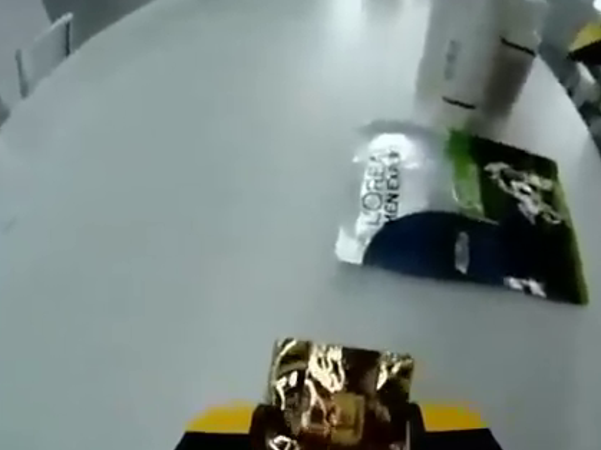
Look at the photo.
> Find out if the point at (441, 141) is farther than 0.13 m from the camera
True or false?
true
> Find out if the point at (478, 310) is farther than 0.058 m from the camera
True or false?
true
> Find out if the point at (580, 202) is farther than 0.1 m from the camera
True or false?
true
> Find out if the point at (519, 181) is farther than 0.07 m from the camera
True or false?
true
> Find out if the point at (389, 300) is farther than 0.078 m from the camera
True or false?
true
> Find out if the point at (79, 174) is farther than 0.53 m from the camera
True or false?
false
> Say the depth of the point at (449, 93). A rough figure will do.
I'd estimate 0.17 m.
